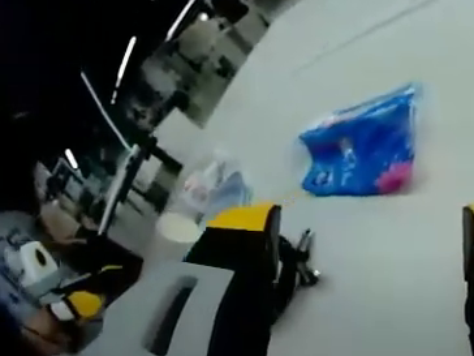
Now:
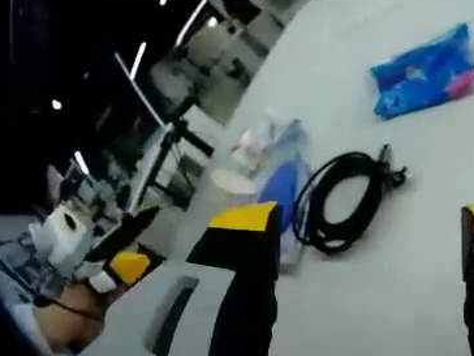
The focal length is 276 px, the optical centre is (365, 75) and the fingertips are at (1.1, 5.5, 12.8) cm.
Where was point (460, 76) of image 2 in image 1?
[395, 166]
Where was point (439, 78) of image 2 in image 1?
[373, 164]
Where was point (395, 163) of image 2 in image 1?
[314, 255]
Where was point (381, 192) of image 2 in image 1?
[294, 284]
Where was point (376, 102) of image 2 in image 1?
[307, 173]
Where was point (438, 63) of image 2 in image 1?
[373, 142]
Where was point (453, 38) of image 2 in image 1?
[393, 114]
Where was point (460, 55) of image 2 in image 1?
[398, 138]
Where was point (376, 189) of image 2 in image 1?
[290, 278]
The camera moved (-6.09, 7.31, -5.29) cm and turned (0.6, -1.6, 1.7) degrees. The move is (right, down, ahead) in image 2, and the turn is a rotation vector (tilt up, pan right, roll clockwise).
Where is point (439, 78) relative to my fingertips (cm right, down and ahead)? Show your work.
Match in image 1: (373, 164)
Lens distortion: small
Without the rotation = (373, 164) rotated by (-0.6, 1.6, -1.7) degrees = (383, 167)
Parallax in y = 167 − 78 = 89 px
Pixels from centre = 167 − 75 = 92 px
Depth = (focal length × move down − pixels from centre × move ahead) / parallax = (276 × 7.31 − 92 × (-5.29)) / 89 = (2017.56 − (-486.68)) / 89 = 2504.24 / 89 = 28.1 cm
Right of the camera ≈ 7.8 cm
Down from the camera ≈ 0.4 cm
From the fingertips = (right, down, depth) − fingertips = (7.8, 0.4, 28.1) − (1.1, 5.5, 12.8) = (6.7, -5.1, 15.3) cm
Between the fingers? no
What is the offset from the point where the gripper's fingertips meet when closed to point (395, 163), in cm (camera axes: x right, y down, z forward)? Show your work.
Match in image 1: (314, 255)
Lens distortion: too large to triangulate
Depth ≈ 25.1 cm
Right of the camera ≈ 2.8 cm
Down from the camera ≈ 8.4 cm
From the fingertips = (right, down, depth) − fingertips = (2.8, 8.4, 25.1) − (1.1, 5.5, 12.8) = (1.7, 2.9, 12.3) cm
Between the fingers? no
